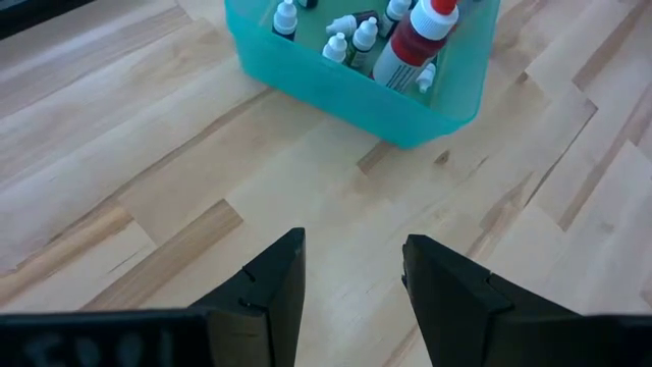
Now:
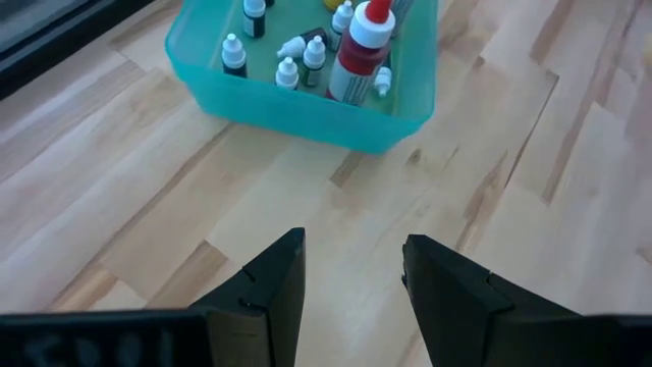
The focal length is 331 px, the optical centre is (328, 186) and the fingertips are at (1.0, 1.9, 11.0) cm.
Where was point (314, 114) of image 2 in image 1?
[355, 95]
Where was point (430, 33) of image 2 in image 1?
[487, 35]
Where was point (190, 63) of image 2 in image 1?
[243, 15]
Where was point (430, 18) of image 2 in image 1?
[489, 20]
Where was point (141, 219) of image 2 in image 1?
[165, 165]
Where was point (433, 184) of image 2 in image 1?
[456, 188]
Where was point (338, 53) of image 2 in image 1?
[392, 38]
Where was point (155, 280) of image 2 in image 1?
[169, 227]
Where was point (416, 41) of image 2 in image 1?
[468, 42]
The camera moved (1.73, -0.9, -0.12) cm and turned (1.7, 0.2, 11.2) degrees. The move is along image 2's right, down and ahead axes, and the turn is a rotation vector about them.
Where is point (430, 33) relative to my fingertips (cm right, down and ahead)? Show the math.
Match in image 1: (487, 35)
Lens distortion: small
Without the rotation = (487, 35) rotated by (-1.7, -0.2, -11.2) degrees = (452, 20)
Shift in x = 452 − 430 = 22 px
Pixels from centre = 452 − 328 = 124 px
Depth = (focal length × move right − pixels from centre × move ahead) ÷ shift = (331 × 1.73 − 124 × (-0.12)) ÷ 22 = (572.63 − (-14.88)) ÷ 22 = 587.51 ÷ 22 = 26.7 cm
Right of the camera ≈ 8.3 cm
Down from the camera ≈ -12.5 cm
From the fingertips = (right, down, depth) − fingertips = (8.3, -12.5, 26.7) − (1.0, 1.9, 11.0) = (7.3, -14.4, 15.7) cm
Between the fingers? no
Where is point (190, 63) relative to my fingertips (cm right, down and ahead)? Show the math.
Match in image 1: (243, 15)
Lens distortion: small
Without the rotation = (243, 15) rotated by (-1.7, -0.2, -11.2) degrees = (213, 47)
Shift in x = 213 − 190 = 23 px
Pixels from centre = 213 − 328 = -115 px
Depth = (focal length × move right − pixels from centre × move ahead) ÷ shift = (331 × 1.73 − (-115) × (-0.12)) ÷ 23 = (572.63 − 13.8) ÷ 23 = 558.83 ÷ 23 = 24.3 cm
Right of the camera ≈ -10.3 cm
Down from the camera ≈ -9.1 cm
From the fingertips = (right, down, depth) − fingertips = (-10.3, -9.1, 24.3) − (1.0, 1.9, 11.0) = (-11.3, -11.0, 13.3) cm
Between the fingers? no
